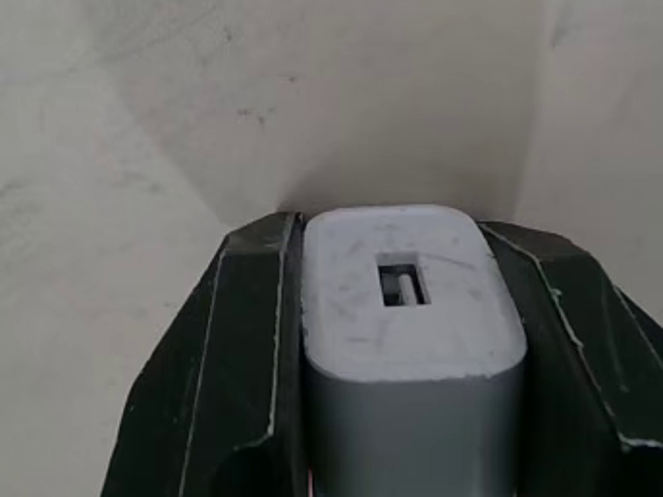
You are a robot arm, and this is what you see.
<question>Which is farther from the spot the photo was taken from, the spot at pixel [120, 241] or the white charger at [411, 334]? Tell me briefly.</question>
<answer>the spot at pixel [120, 241]</answer>
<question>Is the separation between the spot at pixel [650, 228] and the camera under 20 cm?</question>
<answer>yes</answer>
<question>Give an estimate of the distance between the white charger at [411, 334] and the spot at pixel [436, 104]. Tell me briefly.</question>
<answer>About 3.3 cm apart.</answer>
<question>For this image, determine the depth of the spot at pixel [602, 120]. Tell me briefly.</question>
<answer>Approximately 9.5 cm.</answer>
